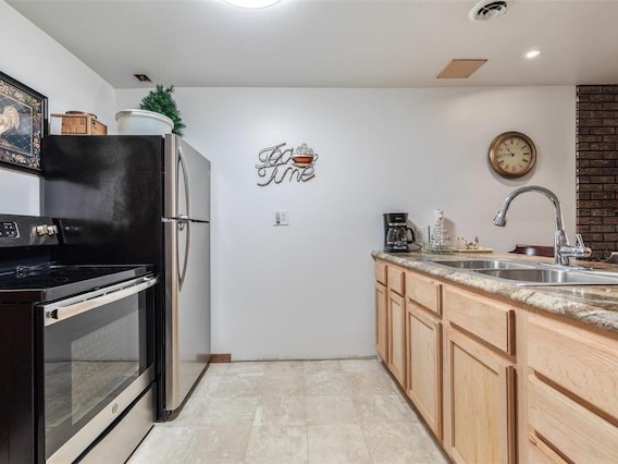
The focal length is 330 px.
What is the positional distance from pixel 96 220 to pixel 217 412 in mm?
1284

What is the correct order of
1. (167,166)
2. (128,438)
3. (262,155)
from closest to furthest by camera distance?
(128,438)
(167,166)
(262,155)

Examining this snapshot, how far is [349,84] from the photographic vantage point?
264 centimetres

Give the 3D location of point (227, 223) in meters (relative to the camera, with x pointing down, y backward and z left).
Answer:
(-0.07, -2.64, 0.66)

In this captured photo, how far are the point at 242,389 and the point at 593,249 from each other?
296cm

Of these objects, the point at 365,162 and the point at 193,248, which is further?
the point at 365,162

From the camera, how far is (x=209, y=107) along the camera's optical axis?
2643mm

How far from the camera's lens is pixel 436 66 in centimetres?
240

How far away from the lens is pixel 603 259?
2.75m

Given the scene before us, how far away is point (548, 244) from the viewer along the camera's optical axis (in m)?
2.81

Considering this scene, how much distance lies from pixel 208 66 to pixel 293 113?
72 centimetres

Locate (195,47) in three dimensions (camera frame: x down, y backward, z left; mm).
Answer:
(-1164, -2064, 721)

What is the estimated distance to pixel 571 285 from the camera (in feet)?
3.34

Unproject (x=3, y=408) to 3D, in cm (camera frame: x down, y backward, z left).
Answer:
(54, -98, 94)

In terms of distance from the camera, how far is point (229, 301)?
2.63 meters

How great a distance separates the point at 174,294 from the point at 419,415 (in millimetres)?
1535

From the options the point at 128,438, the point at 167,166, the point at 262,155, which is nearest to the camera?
the point at 128,438

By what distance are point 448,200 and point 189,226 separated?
205cm

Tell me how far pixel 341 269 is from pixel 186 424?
151cm

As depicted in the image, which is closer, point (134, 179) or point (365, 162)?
point (134, 179)

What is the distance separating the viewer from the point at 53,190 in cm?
178

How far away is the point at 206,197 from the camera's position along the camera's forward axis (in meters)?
2.44

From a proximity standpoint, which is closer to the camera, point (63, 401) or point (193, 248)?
point (63, 401)
